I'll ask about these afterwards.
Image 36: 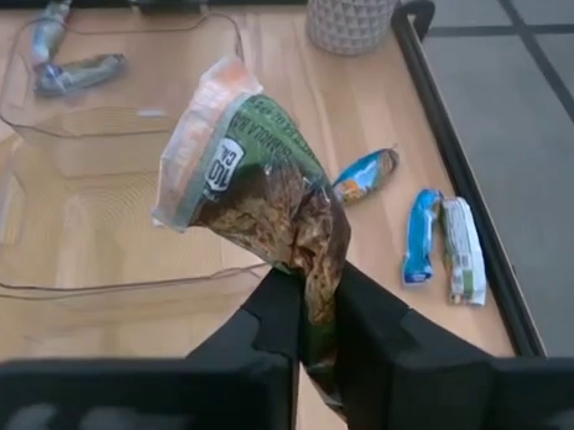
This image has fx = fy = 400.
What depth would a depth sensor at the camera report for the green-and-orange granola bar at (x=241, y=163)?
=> 90 mm
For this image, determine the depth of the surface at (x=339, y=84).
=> 600 mm
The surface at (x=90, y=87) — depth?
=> 554 mm
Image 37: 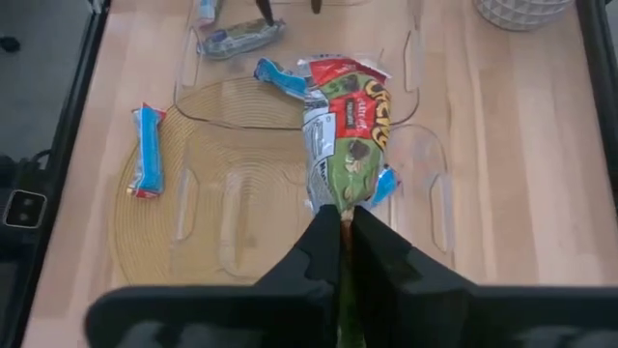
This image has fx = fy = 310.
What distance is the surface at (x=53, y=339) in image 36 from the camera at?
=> 399 mm
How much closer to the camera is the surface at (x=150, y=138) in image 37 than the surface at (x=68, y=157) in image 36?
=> 89 mm
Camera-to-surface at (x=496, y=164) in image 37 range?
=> 403 mm
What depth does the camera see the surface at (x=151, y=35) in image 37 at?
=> 482 mm
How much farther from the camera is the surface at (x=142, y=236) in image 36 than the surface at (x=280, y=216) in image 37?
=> 64 mm
